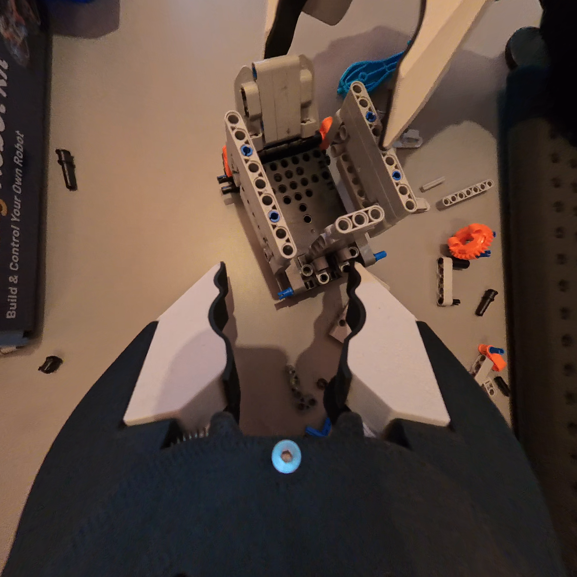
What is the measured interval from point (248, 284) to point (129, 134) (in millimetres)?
133

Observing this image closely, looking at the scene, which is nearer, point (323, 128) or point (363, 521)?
point (363, 521)

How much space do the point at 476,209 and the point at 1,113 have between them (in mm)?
329

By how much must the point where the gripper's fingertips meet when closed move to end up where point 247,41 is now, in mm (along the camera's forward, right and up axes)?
(40, -32, 180)

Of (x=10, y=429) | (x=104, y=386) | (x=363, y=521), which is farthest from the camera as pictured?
(x=10, y=429)

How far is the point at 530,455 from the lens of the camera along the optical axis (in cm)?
18.6

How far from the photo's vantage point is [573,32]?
0.170 metres

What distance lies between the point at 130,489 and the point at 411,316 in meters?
0.093

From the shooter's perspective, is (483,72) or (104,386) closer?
(104,386)

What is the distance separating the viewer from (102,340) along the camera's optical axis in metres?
0.154

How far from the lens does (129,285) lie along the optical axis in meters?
0.160

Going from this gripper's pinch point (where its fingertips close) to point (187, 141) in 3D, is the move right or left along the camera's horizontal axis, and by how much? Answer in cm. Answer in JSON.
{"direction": "left", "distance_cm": 7.4}

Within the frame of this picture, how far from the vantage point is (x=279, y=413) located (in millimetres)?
168

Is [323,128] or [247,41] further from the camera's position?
[247,41]

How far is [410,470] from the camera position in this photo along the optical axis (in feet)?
0.155

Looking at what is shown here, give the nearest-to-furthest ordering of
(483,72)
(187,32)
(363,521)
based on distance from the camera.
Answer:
(363,521) → (187,32) → (483,72)

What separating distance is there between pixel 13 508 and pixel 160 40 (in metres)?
0.318

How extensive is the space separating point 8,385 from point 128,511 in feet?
0.563

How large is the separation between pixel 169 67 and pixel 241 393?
0.241 meters

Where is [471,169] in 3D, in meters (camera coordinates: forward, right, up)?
(0.216, 0.163, 0.106)

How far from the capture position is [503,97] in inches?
9.05

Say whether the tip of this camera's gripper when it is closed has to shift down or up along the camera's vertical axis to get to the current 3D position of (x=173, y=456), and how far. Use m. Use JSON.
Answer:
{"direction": "down", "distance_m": 0.050}

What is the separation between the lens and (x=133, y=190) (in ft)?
0.545

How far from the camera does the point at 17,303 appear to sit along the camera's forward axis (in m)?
0.132

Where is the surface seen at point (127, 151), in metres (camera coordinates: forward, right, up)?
(0.168, -0.112, 0.095)

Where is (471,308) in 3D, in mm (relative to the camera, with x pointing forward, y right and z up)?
(202, 153, -17)

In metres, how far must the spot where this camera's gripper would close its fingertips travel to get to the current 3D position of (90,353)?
0.137
